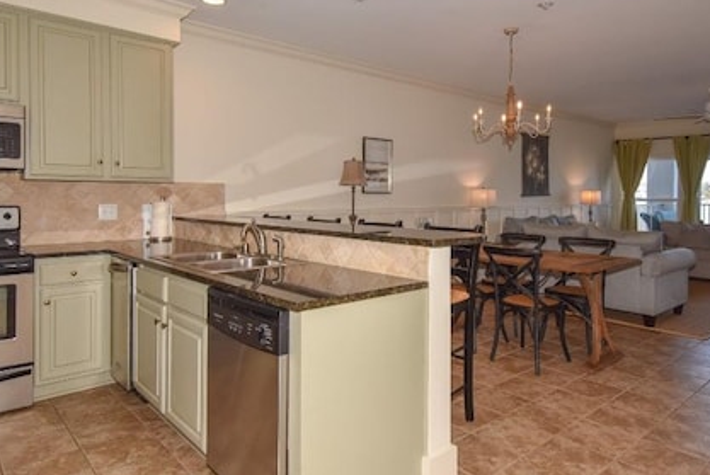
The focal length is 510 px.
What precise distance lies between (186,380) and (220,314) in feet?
1.96

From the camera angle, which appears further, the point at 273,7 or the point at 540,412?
the point at 273,7

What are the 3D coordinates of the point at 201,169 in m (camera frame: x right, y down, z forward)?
(-1.32, -0.60, 4.42)

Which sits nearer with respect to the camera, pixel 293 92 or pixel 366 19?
pixel 366 19

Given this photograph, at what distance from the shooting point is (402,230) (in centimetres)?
271

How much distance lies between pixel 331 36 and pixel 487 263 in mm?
2462

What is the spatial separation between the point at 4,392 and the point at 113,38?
7.72ft

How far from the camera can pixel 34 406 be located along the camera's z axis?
318 cm

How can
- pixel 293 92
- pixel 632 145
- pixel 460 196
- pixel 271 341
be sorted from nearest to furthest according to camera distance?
pixel 271 341
pixel 293 92
pixel 460 196
pixel 632 145

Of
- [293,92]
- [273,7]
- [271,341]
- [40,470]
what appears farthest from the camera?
[293,92]

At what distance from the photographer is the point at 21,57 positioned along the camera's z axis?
3.22m

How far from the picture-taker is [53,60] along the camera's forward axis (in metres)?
3.34

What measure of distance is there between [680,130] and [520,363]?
733 cm

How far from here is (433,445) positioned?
2.21 meters

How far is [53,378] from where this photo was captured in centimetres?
327

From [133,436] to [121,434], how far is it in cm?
7

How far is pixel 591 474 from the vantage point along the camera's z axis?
7.88 ft

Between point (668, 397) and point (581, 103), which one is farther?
point (581, 103)

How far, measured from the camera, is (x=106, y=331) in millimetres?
3419

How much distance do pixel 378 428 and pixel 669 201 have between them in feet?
31.0

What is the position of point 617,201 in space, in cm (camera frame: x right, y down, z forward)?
(524, -73, 976)

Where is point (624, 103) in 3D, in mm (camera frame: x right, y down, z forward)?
(4164, -2084, 7451)

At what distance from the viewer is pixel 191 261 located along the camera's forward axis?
3.10 m
